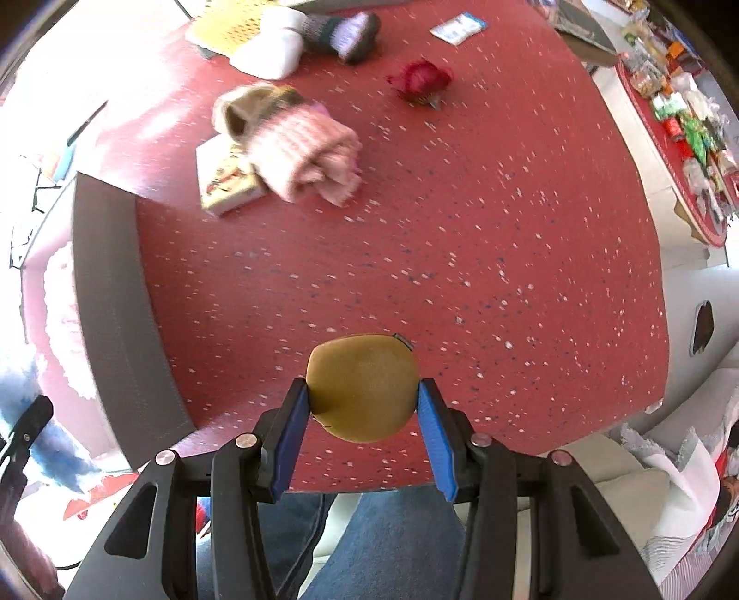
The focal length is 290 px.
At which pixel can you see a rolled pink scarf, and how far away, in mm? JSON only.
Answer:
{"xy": [304, 153], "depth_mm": 135}

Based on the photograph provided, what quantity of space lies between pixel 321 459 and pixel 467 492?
164 millimetres

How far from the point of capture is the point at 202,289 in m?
0.20

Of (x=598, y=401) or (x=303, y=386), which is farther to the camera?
(x=598, y=401)

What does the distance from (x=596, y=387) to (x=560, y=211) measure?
0.509 feet

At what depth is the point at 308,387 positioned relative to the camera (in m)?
0.11

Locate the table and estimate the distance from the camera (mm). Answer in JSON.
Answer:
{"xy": [462, 258], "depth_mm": 187}

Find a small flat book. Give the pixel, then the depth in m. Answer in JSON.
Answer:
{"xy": [227, 184], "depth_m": 0.184}

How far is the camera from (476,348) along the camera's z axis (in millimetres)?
188

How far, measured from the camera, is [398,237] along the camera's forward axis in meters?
0.19

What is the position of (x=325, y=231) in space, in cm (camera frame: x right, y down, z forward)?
(-2.6, -5.9, 19.4)

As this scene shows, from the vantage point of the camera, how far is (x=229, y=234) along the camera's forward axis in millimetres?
200

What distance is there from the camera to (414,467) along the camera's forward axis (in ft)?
0.64

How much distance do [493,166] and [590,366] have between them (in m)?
0.18

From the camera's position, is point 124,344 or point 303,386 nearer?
point 303,386

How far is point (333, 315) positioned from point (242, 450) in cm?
13.3

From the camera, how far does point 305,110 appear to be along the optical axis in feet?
0.45

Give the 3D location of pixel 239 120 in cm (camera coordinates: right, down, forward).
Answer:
(-8.2, -12.9, 14.3)

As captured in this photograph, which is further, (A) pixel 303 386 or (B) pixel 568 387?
(B) pixel 568 387

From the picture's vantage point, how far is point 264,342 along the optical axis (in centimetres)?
20.0
